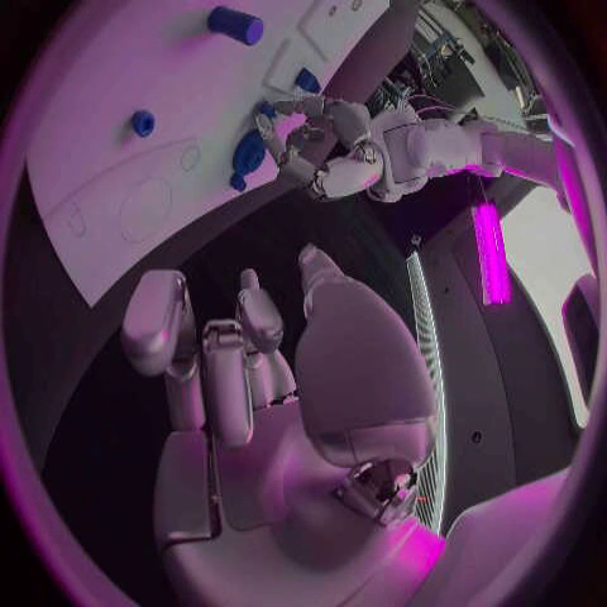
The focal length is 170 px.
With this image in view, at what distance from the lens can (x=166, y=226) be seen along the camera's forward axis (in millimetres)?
161

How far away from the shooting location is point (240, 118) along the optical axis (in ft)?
0.476

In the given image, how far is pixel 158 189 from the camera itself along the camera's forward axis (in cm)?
11.8

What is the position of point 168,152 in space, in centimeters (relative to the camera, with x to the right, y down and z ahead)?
(-11.5, -10.7, 10.2)

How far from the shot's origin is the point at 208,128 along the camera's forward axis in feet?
0.395

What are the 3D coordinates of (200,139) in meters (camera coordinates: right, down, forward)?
(-0.098, -0.131, 0.123)

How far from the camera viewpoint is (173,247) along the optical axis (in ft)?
0.699

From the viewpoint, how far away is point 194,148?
0.125 meters

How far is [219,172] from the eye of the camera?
0.186 meters

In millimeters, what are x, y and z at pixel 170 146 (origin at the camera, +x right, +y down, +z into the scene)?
(-112, -109, 99)

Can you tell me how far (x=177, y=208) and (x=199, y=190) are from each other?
0.033 metres

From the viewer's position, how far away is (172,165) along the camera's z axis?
0.115 meters

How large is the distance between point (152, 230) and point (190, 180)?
63mm

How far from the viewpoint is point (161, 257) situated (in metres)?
0.192
